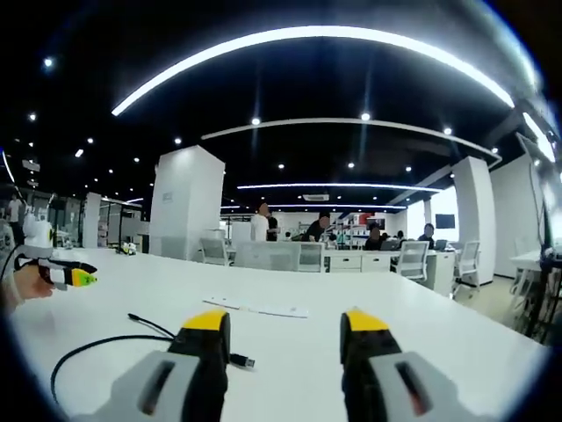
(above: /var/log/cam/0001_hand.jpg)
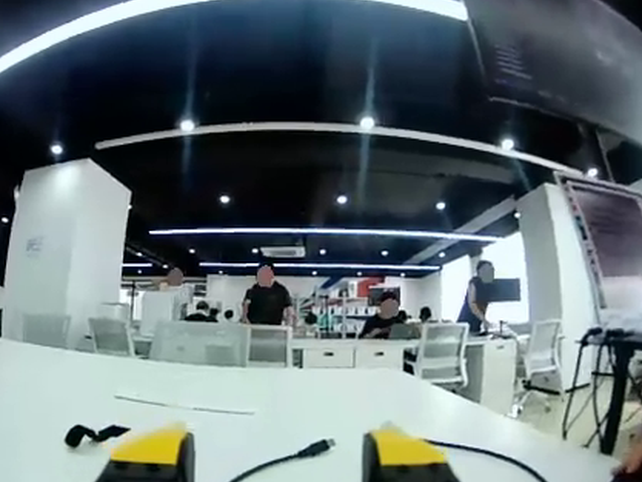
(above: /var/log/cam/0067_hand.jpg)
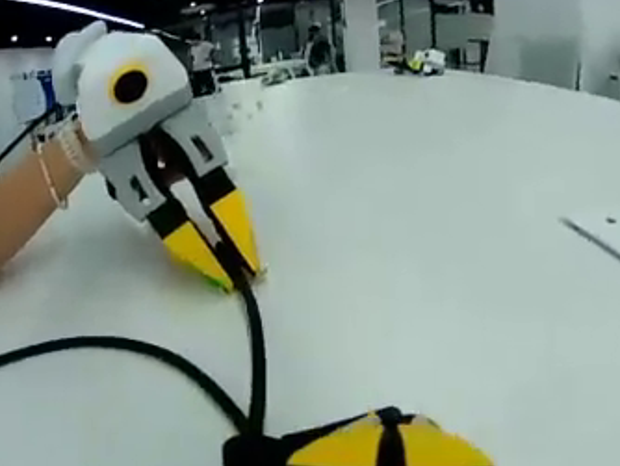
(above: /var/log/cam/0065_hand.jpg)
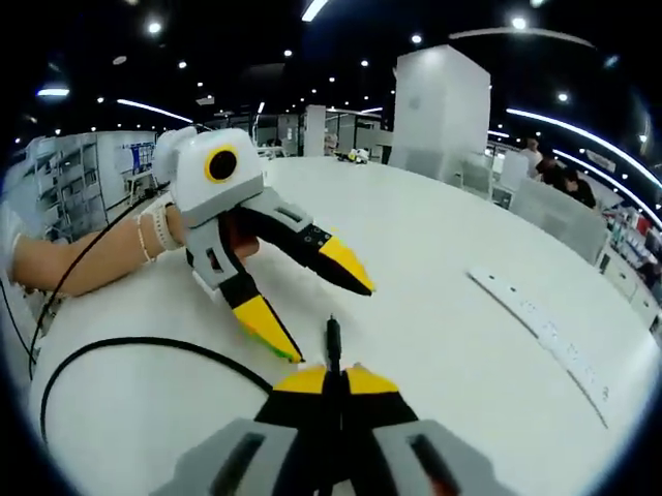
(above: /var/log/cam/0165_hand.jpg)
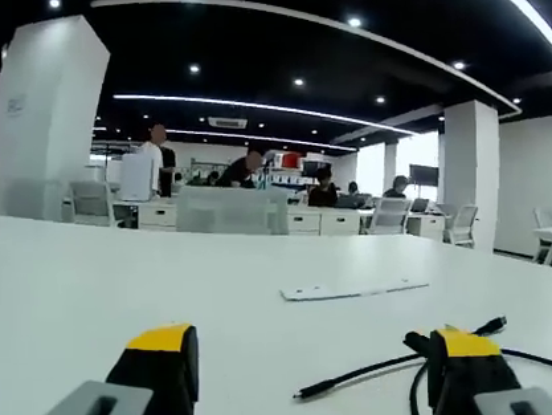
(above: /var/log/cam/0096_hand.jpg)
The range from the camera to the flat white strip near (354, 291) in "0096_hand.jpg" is 0.5 meters.
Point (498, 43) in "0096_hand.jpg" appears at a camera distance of 2.1 meters.
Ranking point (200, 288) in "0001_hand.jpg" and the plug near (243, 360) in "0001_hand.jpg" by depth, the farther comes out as point (200, 288) in "0001_hand.jpg".
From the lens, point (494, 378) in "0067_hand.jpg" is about 2.4 meters away.
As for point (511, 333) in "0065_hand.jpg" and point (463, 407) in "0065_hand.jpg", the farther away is point (511, 333) in "0065_hand.jpg".
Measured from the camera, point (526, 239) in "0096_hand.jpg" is 3.4 meters away.
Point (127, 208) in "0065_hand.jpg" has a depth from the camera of 0.2 meters.
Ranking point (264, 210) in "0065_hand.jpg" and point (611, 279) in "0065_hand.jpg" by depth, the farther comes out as point (264, 210) in "0065_hand.jpg".
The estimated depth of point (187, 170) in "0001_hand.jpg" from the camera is 2.8 meters.
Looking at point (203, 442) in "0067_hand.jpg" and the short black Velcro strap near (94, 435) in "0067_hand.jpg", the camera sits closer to the short black Velcro strap near (94, 435) in "0067_hand.jpg".
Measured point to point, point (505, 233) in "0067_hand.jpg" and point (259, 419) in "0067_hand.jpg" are 6.6 meters apart.
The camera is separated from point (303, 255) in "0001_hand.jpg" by 2.3 meters.
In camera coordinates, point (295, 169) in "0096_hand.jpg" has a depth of 5.6 meters.
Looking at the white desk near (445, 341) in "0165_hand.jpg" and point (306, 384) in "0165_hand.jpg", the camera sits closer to point (306, 384) in "0165_hand.jpg".
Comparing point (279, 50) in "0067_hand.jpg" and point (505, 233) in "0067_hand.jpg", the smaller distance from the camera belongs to point (279, 50) in "0067_hand.jpg".
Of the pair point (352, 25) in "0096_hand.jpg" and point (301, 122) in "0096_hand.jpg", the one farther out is point (301, 122) in "0096_hand.jpg".
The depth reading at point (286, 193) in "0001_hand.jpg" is 5.5 meters.
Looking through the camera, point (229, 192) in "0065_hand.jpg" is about 0.2 meters away.
